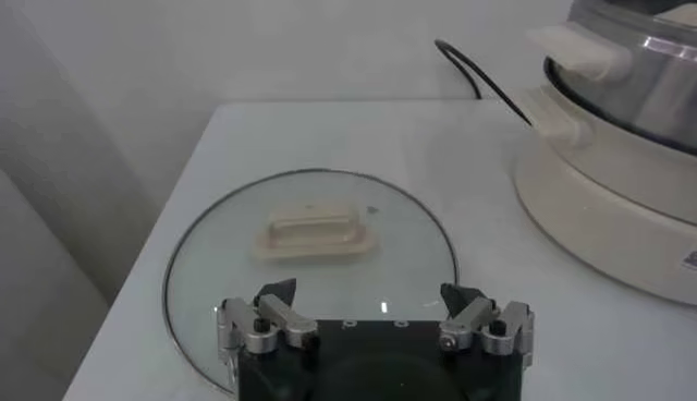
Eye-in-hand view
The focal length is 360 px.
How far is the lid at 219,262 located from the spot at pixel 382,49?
~39.9 centimeters.

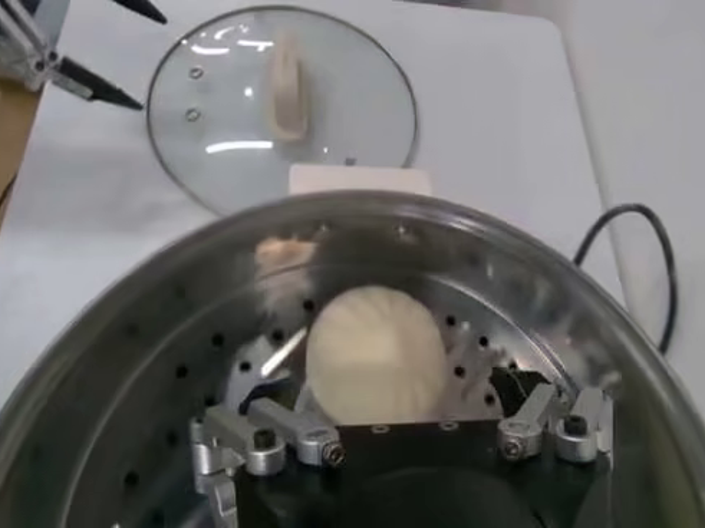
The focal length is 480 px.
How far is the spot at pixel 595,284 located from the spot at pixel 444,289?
~8.3 centimeters.

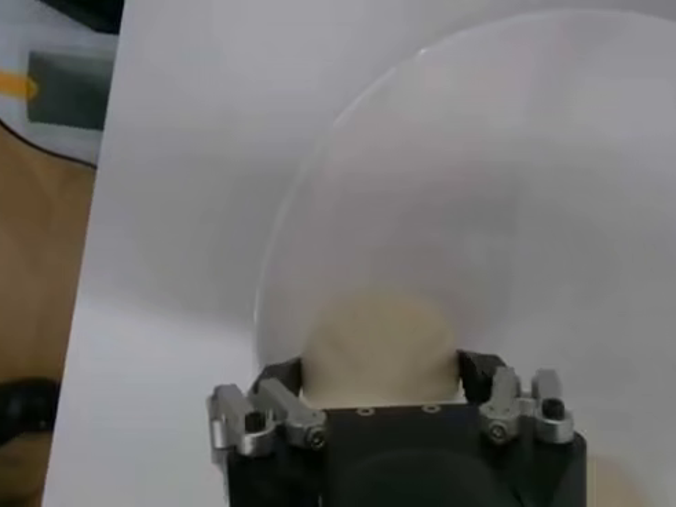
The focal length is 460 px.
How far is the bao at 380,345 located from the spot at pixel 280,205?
~9.0 centimeters.

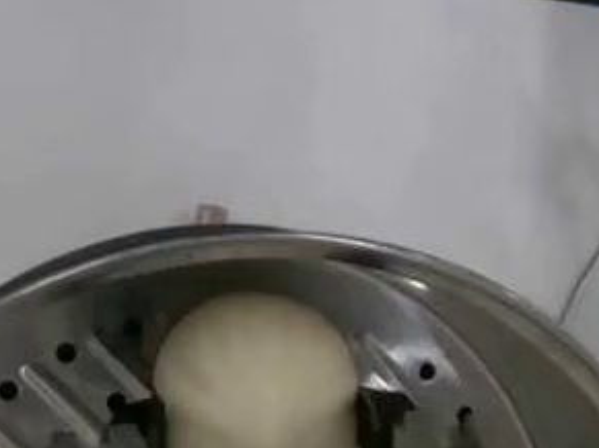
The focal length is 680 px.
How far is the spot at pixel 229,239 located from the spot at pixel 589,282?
~34.2 centimeters.

